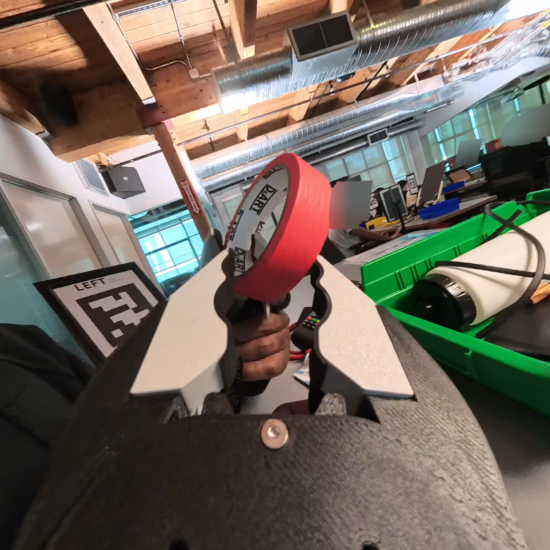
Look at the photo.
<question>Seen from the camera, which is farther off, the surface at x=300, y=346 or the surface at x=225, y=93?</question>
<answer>The surface at x=225, y=93.</answer>
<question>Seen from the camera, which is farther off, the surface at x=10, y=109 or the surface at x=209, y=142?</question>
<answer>The surface at x=209, y=142.</answer>
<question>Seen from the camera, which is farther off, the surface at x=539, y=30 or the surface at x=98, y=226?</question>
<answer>The surface at x=539, y=30.</answer>
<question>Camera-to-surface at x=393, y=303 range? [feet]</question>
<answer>Roughly 1.0 feet.</answer>
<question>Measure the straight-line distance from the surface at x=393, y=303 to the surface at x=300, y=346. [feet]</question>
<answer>Roughly 0.5 feet.</answer>
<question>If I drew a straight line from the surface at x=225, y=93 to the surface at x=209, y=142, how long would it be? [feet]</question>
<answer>Roughly 7.7 feet.</answer>
